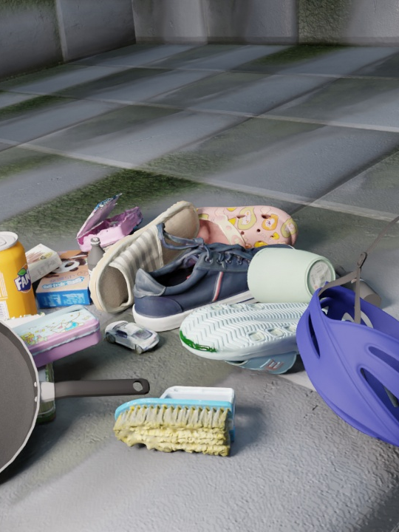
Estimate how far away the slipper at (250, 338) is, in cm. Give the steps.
Edges: (179, 338), (295, 338)
True span across the view ≈ 15.0 cm
Span in pixels = 295 - 179 = 116 px
Focal length ≈ 680 px
Depth = focal length × true span / span in pixels = 680 × 15.0 / 116 = 87.9 cm
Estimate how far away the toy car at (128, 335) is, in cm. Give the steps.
Edges: (106, 326), (156, 346)
True span across the view ≈ 7.7 cm
Span in pixels = √((156 - 106)² + (346 - 326)²) = 54 px
Depth = focal length × true span / span in pixels = 680 × 7.7 / 54 = 97.0 cm
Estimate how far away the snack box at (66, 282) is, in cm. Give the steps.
Edges: (64, 252), (64, 307)
True span across the view ≈ 9.3 cm
Span in pixels = 307 - 252 = 55 px
Depth = focal length × true span / span in pixels = 680 × 9.3 / 55 = 115.0 cm
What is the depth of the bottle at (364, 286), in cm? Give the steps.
Edges: (335, 270), (381, 299)
True span across the view ≈ 8.1 cm
Span in pixels = √((381 - 335)² + (299 - 270)²) = 54 px
Depth = focal length × true span / span in pixels = 680 × 8.1 / 54 = 102.0 cm
